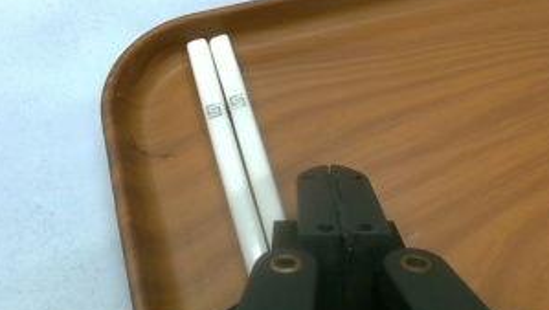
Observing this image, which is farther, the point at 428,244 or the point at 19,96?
the point at 19,96

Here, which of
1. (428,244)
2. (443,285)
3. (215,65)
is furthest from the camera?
(215,65)

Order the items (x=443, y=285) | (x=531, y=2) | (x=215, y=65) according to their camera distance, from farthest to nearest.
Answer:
(x=531, y=2) > (x=215, y=65) > (x=443, y=285)

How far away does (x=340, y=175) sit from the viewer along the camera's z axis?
9.3 centimetres

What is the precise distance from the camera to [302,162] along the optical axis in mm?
123

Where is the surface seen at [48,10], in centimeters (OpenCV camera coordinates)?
(-8.8, -5.7, 16.1)

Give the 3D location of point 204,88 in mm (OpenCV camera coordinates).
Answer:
(-23, -21, 132)

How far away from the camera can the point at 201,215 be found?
114 mm

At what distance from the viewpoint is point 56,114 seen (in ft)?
0.448

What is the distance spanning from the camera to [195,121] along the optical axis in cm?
13.0

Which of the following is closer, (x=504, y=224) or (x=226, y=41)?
(x=504, y=224)

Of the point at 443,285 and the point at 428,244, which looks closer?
the point at 443,285

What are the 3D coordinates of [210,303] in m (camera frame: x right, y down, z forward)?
(-0.017, 0.039, 0.103)

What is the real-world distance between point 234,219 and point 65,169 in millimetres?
57

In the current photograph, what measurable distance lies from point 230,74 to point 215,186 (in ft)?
0.128

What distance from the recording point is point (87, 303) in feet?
0.349

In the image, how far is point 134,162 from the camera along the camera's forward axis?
0.120 meters

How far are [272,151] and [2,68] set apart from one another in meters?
0.103

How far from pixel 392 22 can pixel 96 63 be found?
110 mm

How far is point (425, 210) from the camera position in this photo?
0.115 m

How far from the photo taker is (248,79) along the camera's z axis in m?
0.138

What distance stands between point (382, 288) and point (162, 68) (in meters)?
0.105

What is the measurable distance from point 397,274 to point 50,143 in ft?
0.381
